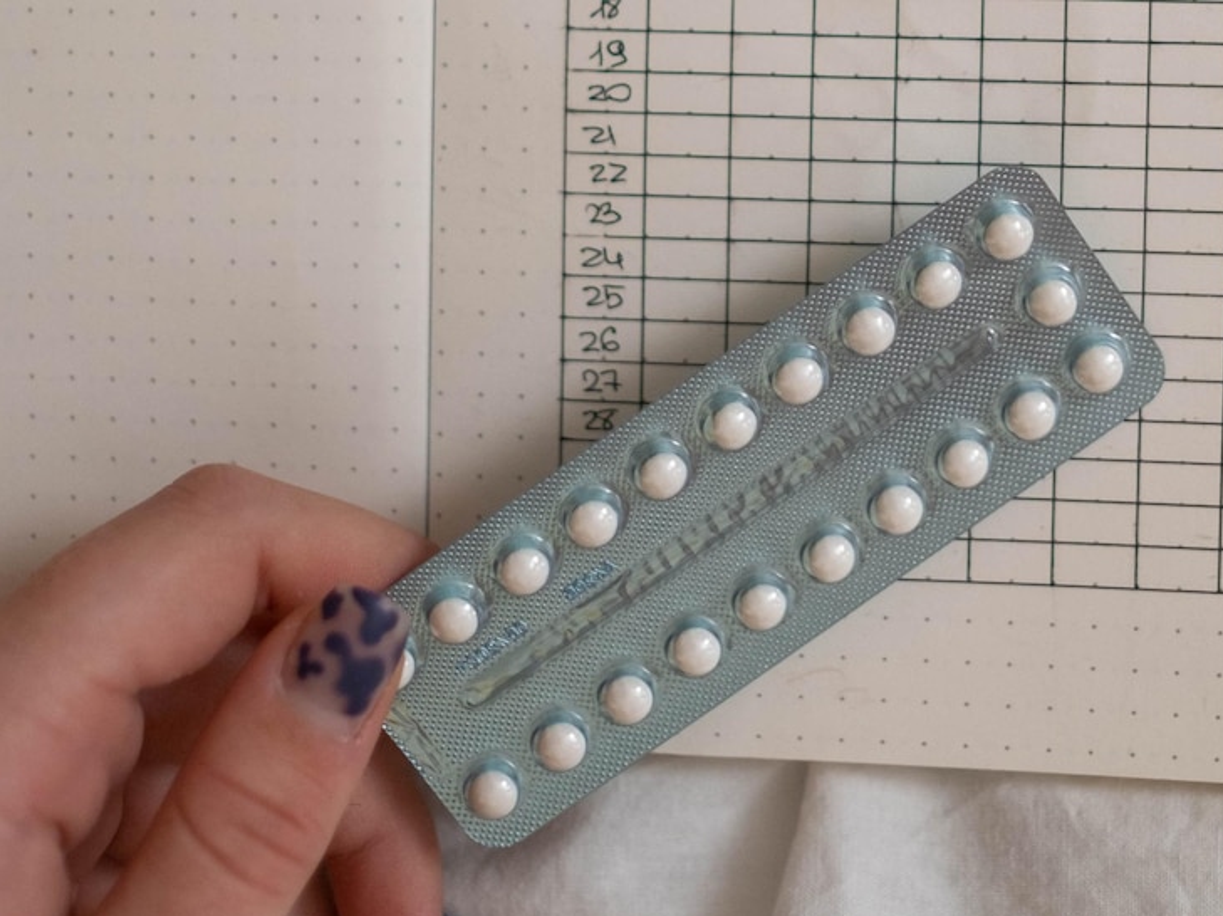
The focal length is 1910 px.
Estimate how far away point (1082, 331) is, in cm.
21.5
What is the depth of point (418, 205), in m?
0.233
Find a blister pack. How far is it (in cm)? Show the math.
Pixel: (762, 504)
Edges: (413, 759), (1098, 262)
Span in the image = √((1098 - 413)² + (759 - 262)²) = 846 px
Real span ≈ 9.6 cm
Depth = focal length × real span / span in the image = 1910 × 9.6 / 846 = 21.7 cm
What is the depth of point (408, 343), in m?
0.234
